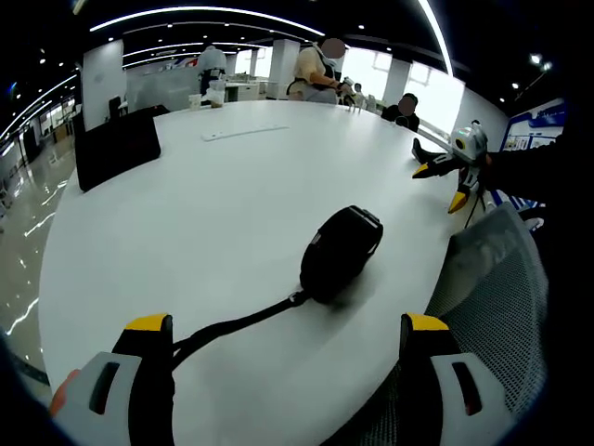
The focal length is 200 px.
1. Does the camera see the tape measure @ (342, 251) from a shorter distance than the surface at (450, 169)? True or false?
true
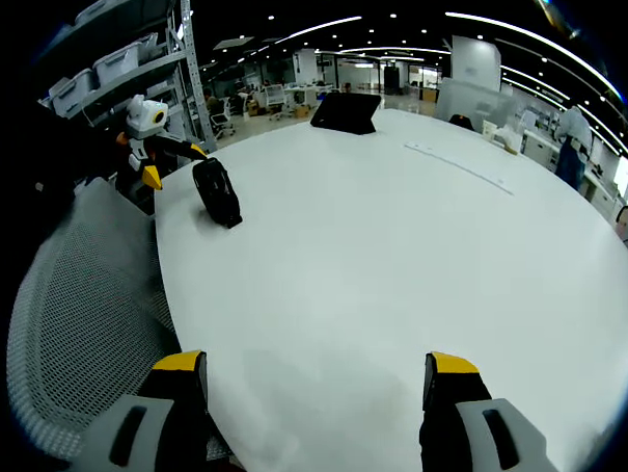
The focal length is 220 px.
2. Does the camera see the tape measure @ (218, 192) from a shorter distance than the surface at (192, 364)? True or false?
false
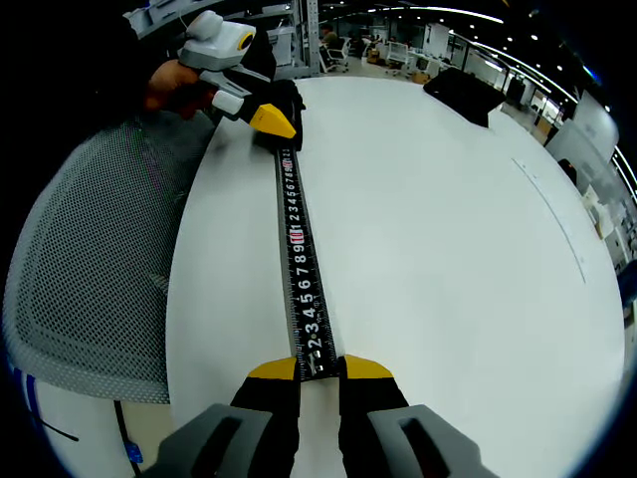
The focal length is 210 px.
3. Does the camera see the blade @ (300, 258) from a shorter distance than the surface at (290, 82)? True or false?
true
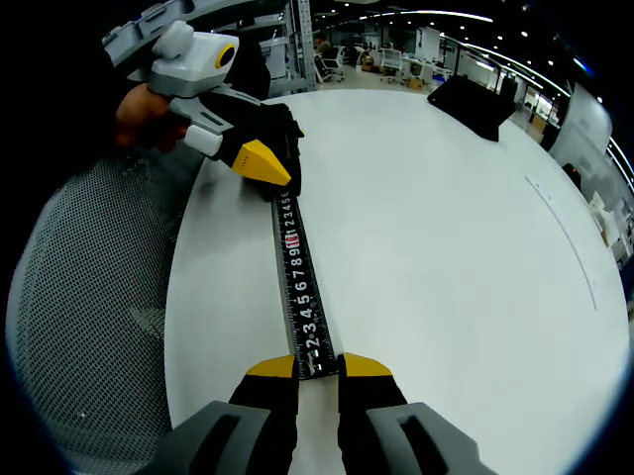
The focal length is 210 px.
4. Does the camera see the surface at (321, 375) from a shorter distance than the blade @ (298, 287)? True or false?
true
